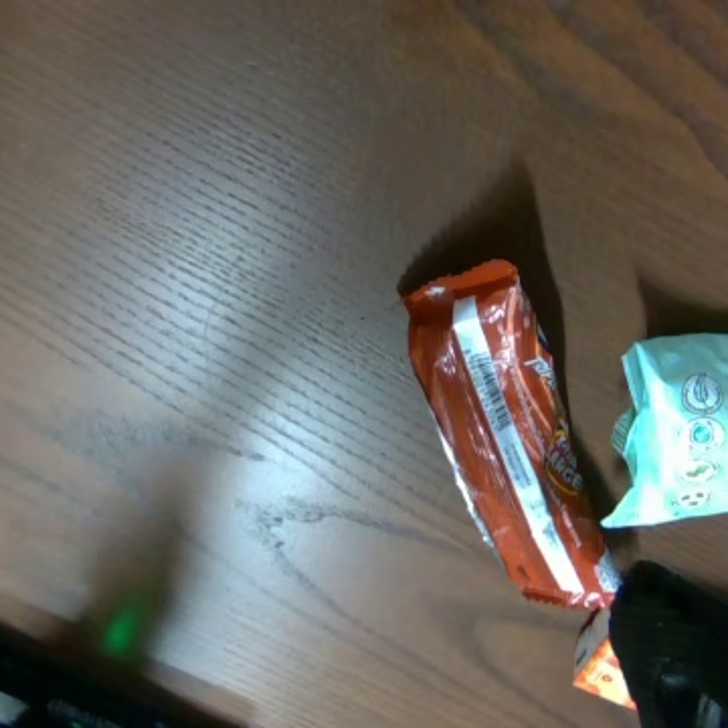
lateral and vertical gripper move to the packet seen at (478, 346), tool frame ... right by 3 inches and down by 1 inch
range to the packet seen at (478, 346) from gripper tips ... 6 inches
